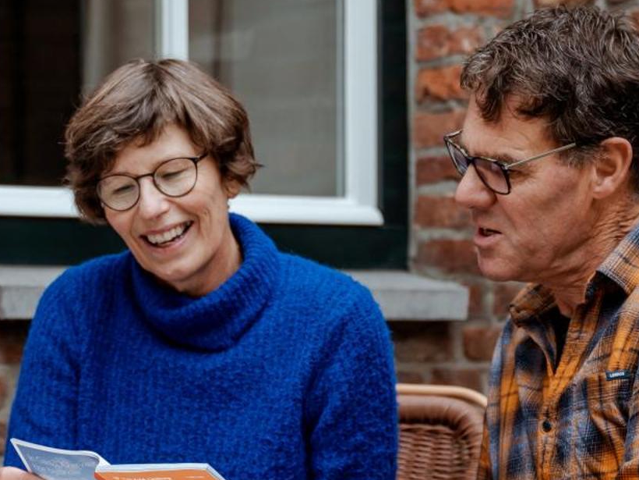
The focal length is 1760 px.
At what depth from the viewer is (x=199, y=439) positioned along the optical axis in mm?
2459

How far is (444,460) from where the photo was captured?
2.85m

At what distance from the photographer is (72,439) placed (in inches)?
101

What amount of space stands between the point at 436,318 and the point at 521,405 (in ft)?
6.28

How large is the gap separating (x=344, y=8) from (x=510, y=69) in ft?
7.48

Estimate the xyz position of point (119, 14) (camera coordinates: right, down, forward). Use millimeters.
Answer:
(-468, -527, 4123)

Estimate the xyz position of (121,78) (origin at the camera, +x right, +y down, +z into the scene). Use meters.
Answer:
(-0.29, -0.23, 2.56)

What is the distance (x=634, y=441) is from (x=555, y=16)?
544 millimetres

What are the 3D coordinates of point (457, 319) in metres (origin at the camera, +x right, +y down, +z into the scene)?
(0.33, 0.19, 4.19)

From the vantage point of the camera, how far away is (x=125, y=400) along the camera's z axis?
2.53 m

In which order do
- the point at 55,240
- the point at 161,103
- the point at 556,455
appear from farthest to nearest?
the point at 55,240
the point at 161,103
the point at 556,455

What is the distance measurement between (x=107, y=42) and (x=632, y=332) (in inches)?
90.7

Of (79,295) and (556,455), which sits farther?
(79,295)

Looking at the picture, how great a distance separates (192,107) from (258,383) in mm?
408

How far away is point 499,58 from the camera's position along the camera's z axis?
216 cm

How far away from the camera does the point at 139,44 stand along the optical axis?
4.13 metres

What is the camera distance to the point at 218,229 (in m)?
2.56

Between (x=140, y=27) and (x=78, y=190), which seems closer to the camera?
(x=78, y=190)

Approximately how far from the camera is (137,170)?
2511 millimetres

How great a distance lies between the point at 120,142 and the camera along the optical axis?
99.0 inches

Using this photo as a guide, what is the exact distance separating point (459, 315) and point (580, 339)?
79.7 inches

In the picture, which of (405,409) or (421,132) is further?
(421,132)

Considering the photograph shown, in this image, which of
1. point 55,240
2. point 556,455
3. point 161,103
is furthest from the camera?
point 55,240
